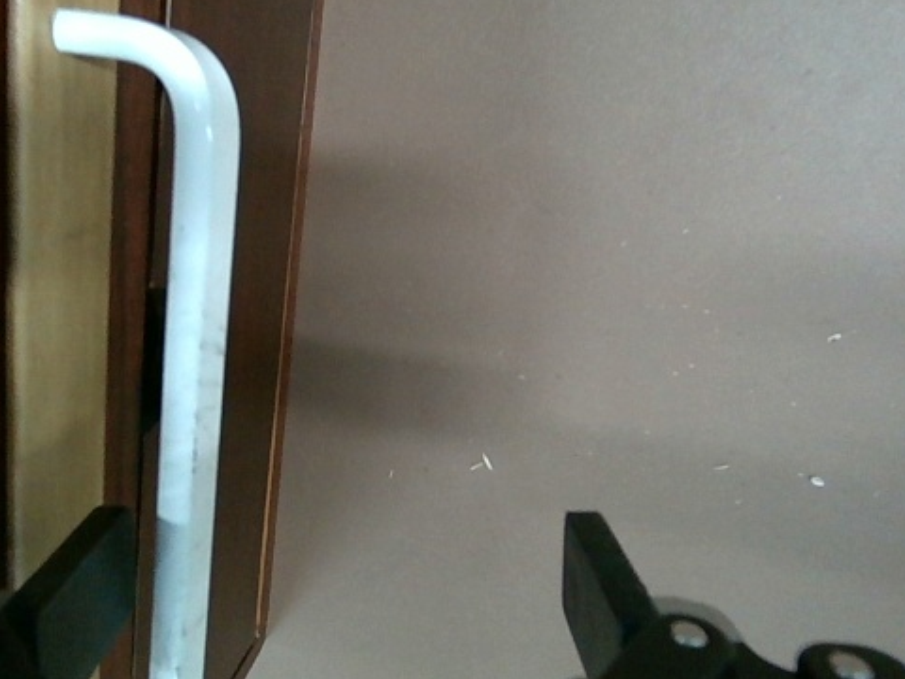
### To line the hand up with the handle seen at 189,70, how far left or right, and how far up or down? No need to be exact.
Left by 0.02 m, then up by 0.10 m.

